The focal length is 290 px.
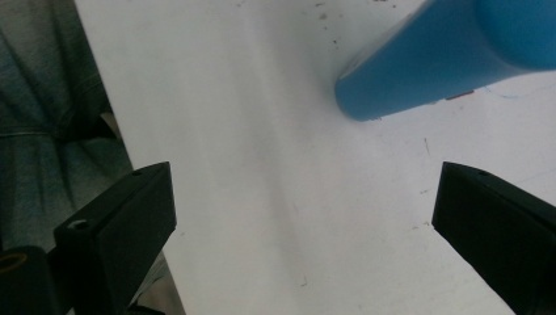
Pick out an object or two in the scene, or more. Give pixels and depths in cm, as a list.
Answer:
- bottle (421, 72): 12.8 cm

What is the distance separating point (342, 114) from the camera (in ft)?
0.785

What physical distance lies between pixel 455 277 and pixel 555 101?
181 millimetres

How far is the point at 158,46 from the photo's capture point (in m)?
0.226

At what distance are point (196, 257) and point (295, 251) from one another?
0.271 feet

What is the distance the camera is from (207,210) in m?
0.234

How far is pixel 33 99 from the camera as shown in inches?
13.83

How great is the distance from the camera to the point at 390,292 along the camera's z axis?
0.248 metres

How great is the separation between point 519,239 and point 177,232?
0.220 metres

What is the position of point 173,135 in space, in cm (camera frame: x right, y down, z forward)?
(-8.4, -1.7, 23.0)

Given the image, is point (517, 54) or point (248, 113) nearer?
point (517, 54)

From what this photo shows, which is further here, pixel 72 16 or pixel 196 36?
pixel 72 16

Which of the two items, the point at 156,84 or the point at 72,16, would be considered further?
the point at 72,16

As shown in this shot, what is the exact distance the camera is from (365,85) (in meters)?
0.175

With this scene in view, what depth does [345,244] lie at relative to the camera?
0.798 feet

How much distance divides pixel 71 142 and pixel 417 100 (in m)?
0.403

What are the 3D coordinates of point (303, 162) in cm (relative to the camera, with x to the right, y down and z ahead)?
(2.2, 0.4, 23.8)

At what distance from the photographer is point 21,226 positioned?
0.975ft
